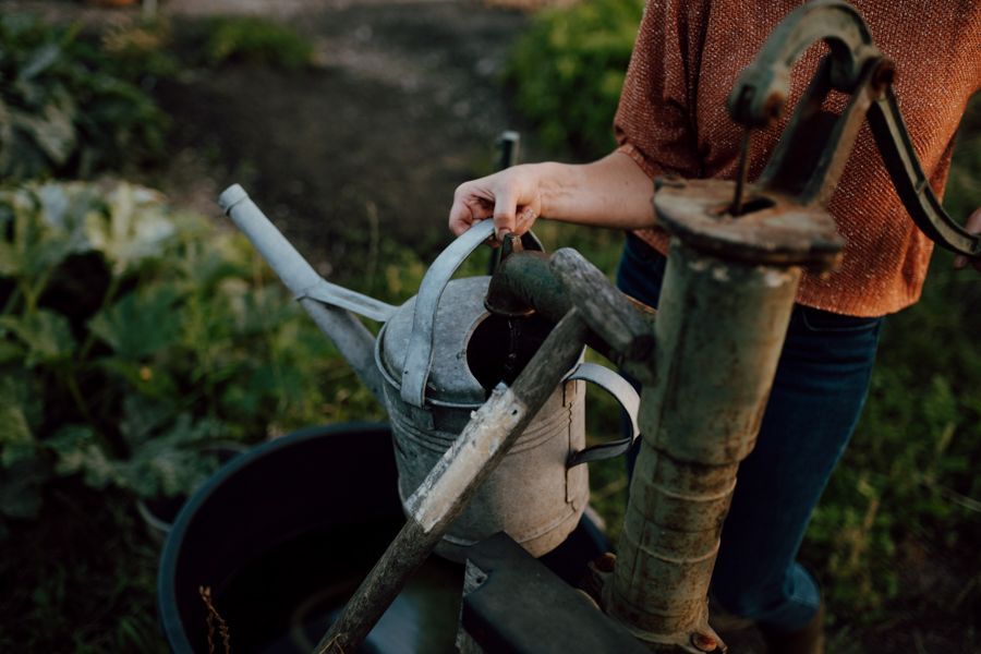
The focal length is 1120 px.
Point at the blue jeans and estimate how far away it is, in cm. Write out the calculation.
Position in the image: (780, 450)
Edge pixels: (784, 630), (794, 306)
Size in the image = sqrt((794 - 784)^2 + (630 - 306)^2) = 324 px
Actual size: about 43.6 cm
Distance = focal length * actual size / size in the image = 1120 * 43.6 / 324 = 150.7 cm
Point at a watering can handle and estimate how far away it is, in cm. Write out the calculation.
Position in the image: (430, 305)
Edge pixels: (403, 399), (482, 220)
Size in the image = sqrt((482 - 403)^2 + (399 - 220)^2) = 196 px
Actual size: about 19.5 cm
Distance = focal length * actual size / size in the image = 1120 * 19.5 / 196 = 111.4 cm
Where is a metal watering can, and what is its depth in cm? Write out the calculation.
Position in the image: (455, 382)
Edge pixels: (235, 185), (582, 506)
Size in the image = sqrt((582 - 235)^2 + (506 - 185)^2) = 473 px
Actual size: about 51.0 cm
Distance = focal length * actual size / size in the image = 1120 * 51.0 / 473 = 120.8 cm
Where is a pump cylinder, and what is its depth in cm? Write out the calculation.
Position in the image: (694, 435)
Edge pixels: (649, 641), (737, 262)
Size in the image = sqrt((737 - 649)^2 + (641 - 262)^2) = 389 px
Actual size: about 33.3 cm
Distance = focal length * actual size / size in the image = 1120 * 33.3 / 389 = 95.9 cm
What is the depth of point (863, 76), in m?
0.952
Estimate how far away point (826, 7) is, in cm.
90.7
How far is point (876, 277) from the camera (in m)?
1.364
